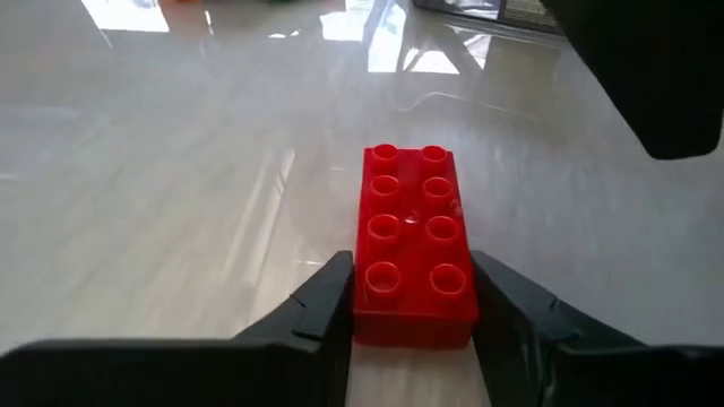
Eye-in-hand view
Q1. Can you tell how far the block at pixel (415, 301) is from the camera? Roughly is fine.
A1. about 0.09 m

Q2. What's the actual width across the block at pixel (415, 301)? Roughly is fine.
A2. about 0.03 m

